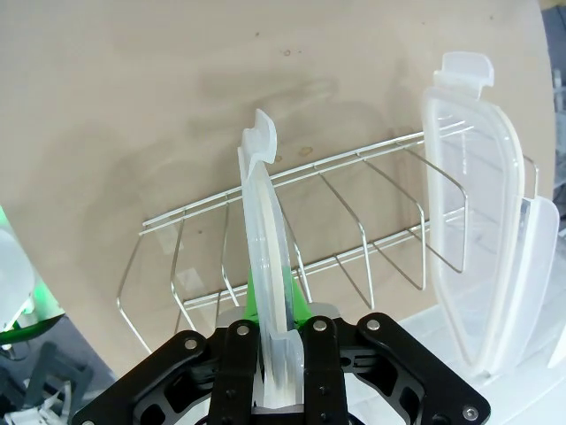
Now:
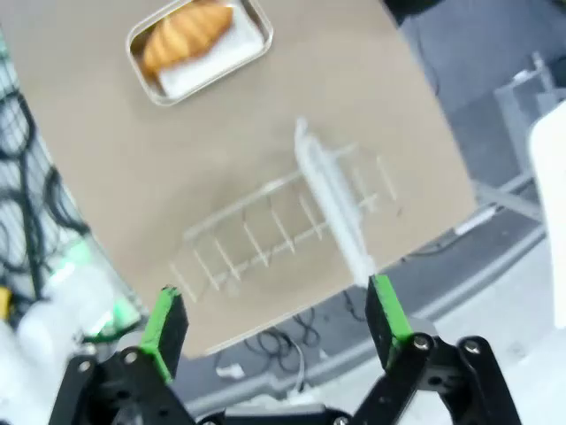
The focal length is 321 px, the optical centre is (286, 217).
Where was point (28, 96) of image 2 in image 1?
out of view
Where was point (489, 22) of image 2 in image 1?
hidden
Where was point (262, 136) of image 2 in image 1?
[336, 54]
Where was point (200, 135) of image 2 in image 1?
[219, 22]
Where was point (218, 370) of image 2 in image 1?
hidden
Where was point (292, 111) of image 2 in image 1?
[395, 29]
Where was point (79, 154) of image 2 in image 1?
out of view
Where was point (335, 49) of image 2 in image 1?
out of view
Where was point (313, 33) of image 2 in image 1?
out of view
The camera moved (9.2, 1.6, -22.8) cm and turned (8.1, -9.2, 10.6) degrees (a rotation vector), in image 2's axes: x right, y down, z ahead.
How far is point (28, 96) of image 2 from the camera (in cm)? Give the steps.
In image 1: out of view, so can't triangulate
Estimated depth ≈ 43.4 cm
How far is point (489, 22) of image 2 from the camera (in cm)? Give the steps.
In image 1: hidden, so can't triangulate
Estimated depth ≈ 129.1 cm
